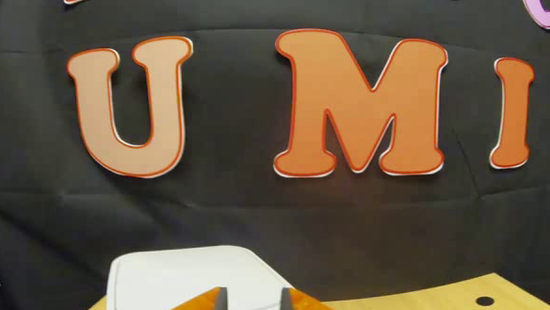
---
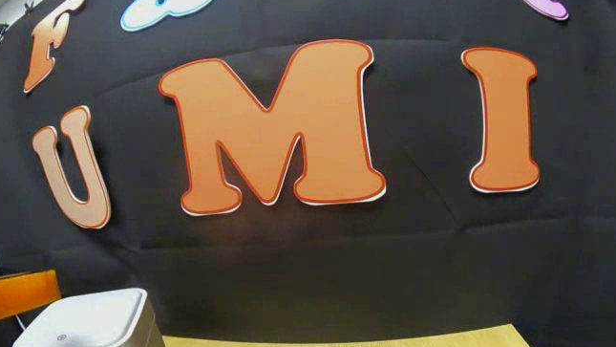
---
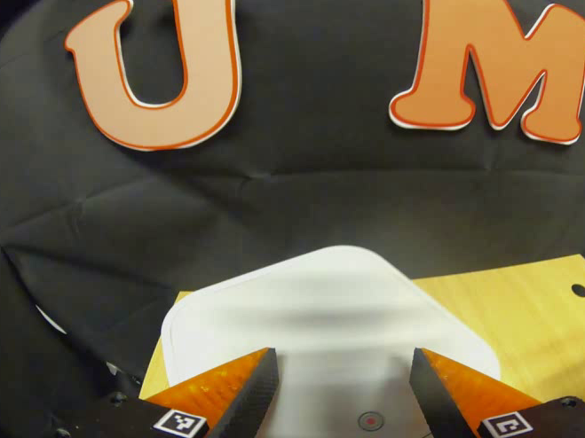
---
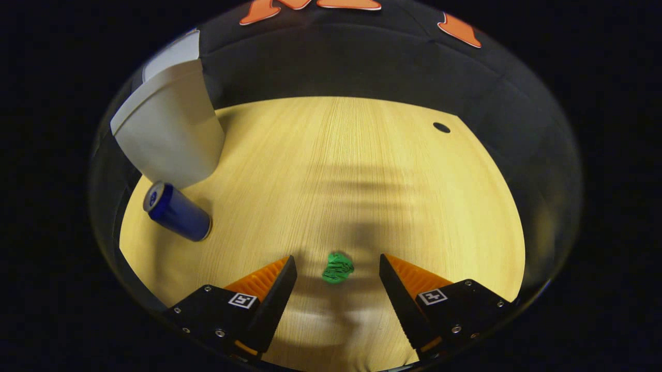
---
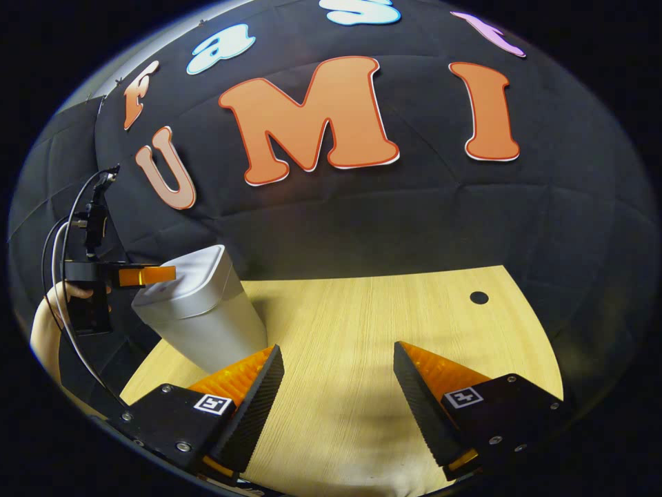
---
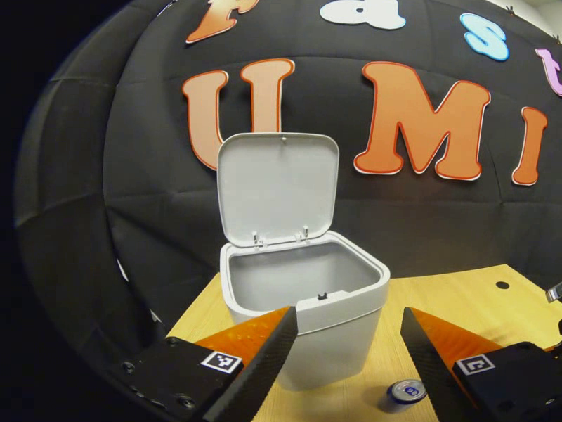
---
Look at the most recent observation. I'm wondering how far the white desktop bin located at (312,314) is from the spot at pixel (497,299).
They're about 667 mm apart.
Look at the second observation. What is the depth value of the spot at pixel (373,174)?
493 mm or so.
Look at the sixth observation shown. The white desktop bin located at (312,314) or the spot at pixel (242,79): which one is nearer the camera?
That would be the white desktop bin located at (312,314).
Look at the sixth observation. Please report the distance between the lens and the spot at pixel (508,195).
Maybe 435 mm.
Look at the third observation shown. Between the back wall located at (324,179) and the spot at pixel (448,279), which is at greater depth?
That's the spot at pixel (448,279).
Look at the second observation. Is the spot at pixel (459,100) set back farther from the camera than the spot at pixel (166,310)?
nope
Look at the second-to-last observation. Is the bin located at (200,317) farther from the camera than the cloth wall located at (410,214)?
nope
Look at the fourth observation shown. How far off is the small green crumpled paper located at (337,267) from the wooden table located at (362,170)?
Somewhere around 162 mm.
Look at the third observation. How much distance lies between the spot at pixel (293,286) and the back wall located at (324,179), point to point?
Around 202 mm, point to point.
